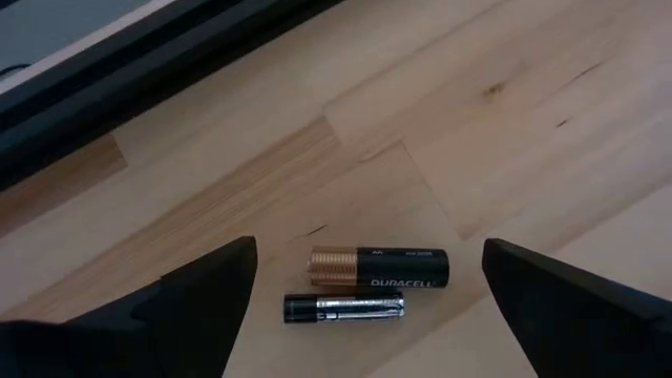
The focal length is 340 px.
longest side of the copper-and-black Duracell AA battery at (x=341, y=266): 4.8 cm
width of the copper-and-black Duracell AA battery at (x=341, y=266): 1.3 cm
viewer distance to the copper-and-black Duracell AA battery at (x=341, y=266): 11.6 cm
